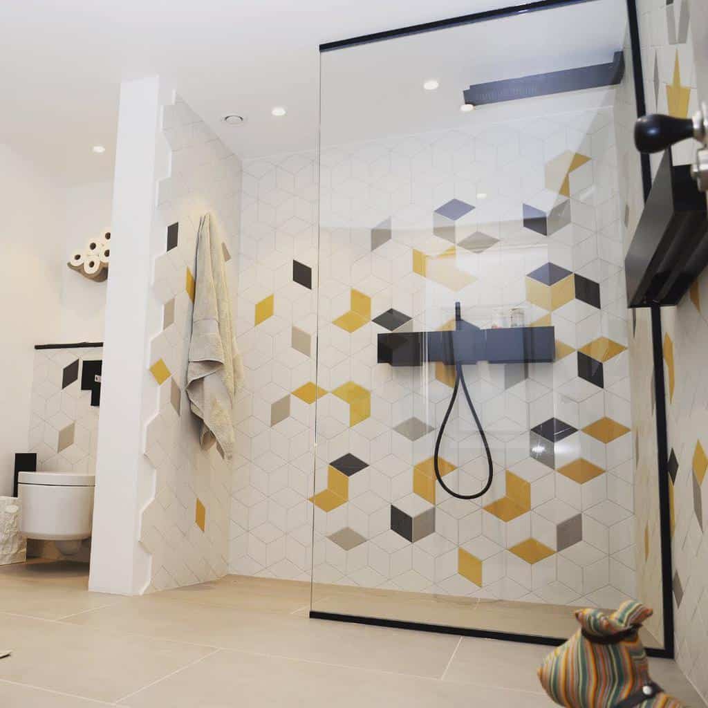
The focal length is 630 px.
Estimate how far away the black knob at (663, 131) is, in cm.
69.1
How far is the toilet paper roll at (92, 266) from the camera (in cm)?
376.6
